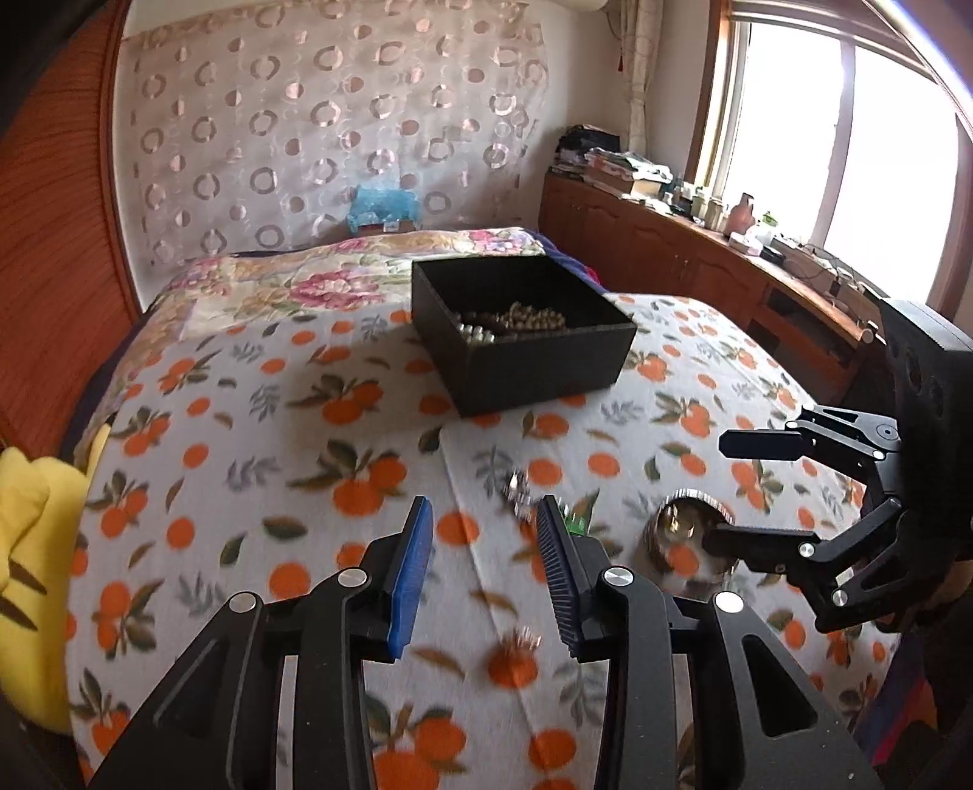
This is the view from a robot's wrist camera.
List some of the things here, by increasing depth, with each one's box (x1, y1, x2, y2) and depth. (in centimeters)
1. green jewelry piece: [564, 512, 588, 536]; 18.4 cm
2. floral blanket: [66, 295, 896, 790]; 19.2 cm
3. black box: [412, 256, 637, 417]; 23.7 cm
4. floral blanket: [74, 228, 544, 468]; 88.4 cm
5. pink bottle: [723, 193, 757, 238]; 115.0 cm
6. wooden cabinet: [539, 175, 864, 403]; 153.3 cm
7. blue plastic bag: [346, 188, 420, 233]; 168.6 cm

